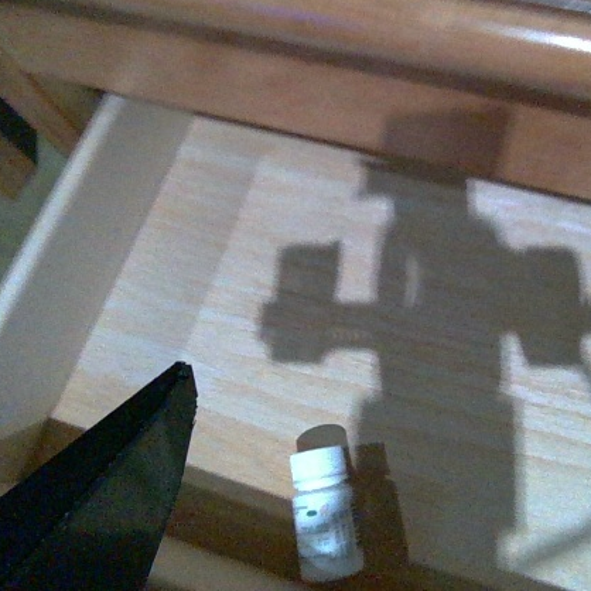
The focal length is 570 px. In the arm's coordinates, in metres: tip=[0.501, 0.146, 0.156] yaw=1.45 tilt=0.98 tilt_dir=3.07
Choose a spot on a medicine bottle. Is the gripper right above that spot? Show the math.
Medicine bottle: at (325, 522)
Where the gripper would land: (417, 480)
Offset right in the image ≈ -0.043 m
Offset up in the image ≈ -0.020 m
Image right, in the arm's axes = (cos(yaw), sin(yaw)) = (cos(1.45), sin(1.45)) = (0.121, 0.993)
Image up, in the arm's axes = (-sin(yaw), cos(yaw)) = (-0.993, 0.121)
Move = offset right × image right + offset up × image up = -0.043 × (0.121, 0.993) + (-0.020) × (-0.993, 0.121) = (0.015, -0.045) m
New position = tip + move = (0.501, 0.146) + (0.015, -0.045) = (0.516, 0.101) m
Distance to move = √(0.015² + (-0.045)²) = 0.047 m
Lined up (within 0.02 m)? 0.047 ≥ 0.02, so no
